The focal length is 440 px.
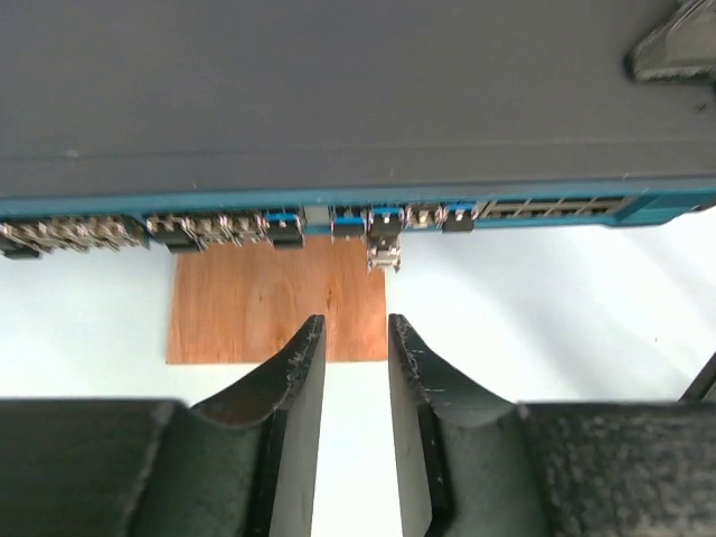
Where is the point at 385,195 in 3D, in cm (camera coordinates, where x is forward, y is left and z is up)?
(16.0, -0.9, 2.8)

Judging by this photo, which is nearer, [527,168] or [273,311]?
[527,168]

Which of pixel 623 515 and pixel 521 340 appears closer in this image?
pixel 623 515

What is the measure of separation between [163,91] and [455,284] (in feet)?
1.187

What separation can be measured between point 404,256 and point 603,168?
1.037ft

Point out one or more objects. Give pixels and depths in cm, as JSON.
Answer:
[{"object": "switch", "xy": [337, 91], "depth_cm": 16.9}]

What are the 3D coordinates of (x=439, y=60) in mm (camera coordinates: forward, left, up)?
(174, -31, 85)

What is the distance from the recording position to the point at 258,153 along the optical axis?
16.2cm

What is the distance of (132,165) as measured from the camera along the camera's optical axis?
0.523 feet

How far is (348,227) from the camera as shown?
0.167 meters

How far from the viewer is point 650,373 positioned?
1.506ft

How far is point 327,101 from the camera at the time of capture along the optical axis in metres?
0.168

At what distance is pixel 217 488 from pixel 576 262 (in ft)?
1.663

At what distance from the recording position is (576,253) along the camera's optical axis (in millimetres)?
488

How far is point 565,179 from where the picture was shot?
163 millimetres

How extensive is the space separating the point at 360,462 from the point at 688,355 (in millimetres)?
369

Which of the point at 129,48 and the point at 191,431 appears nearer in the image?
the point at 191,431

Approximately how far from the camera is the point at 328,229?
192 millimetres
